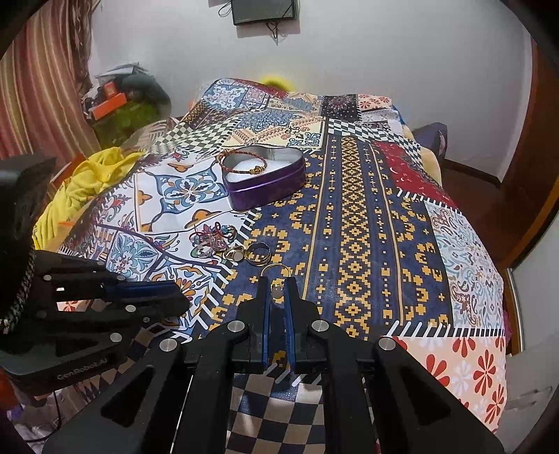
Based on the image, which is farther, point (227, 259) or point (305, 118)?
point (305, 118)

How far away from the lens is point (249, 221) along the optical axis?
0.709 ft

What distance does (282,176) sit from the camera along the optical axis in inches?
8.69

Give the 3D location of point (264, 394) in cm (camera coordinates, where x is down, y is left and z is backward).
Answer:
(9.5, 0.4, -9.9)

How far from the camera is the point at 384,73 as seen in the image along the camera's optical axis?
97.7 cm

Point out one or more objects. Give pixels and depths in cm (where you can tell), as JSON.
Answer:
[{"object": "bedspread", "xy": [367, 227], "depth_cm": 18.3}, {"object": "gold ring", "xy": [276, 271]}]

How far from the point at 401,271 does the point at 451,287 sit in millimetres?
55

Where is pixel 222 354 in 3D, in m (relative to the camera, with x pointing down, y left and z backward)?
(0.042, 0.017, -0.063)

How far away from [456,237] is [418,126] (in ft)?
4.98

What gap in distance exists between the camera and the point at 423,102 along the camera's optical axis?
3.331ft

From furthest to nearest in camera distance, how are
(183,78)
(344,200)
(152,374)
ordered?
1. (183,78)
2. (344,200)
3. (152,374)

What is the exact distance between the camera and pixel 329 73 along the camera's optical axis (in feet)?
3.60

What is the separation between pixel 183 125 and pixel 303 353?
23.66 inches

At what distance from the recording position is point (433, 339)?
10.6cm

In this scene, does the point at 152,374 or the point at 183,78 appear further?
the point at 183,78

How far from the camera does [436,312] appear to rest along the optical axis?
0.12 metres

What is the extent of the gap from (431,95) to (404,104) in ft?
0.78

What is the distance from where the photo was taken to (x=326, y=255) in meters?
0.17
